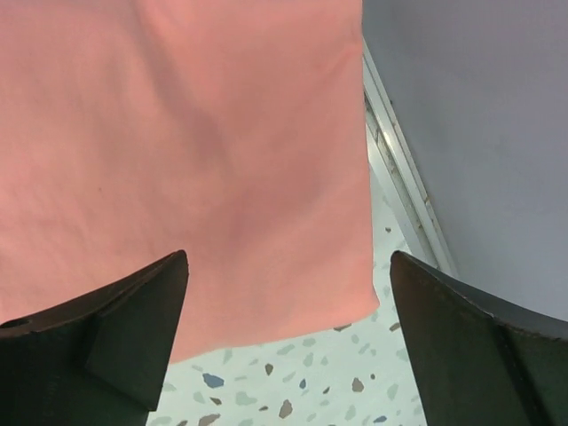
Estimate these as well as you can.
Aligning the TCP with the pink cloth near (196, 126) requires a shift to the left.
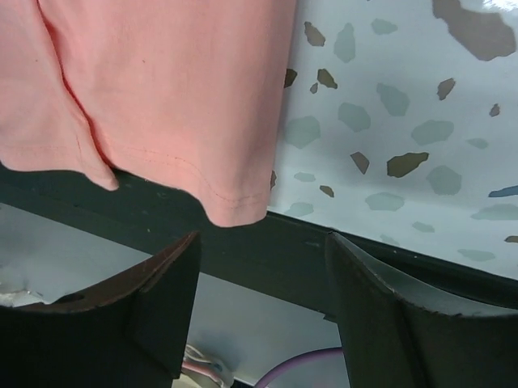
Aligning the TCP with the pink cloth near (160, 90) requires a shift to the left.
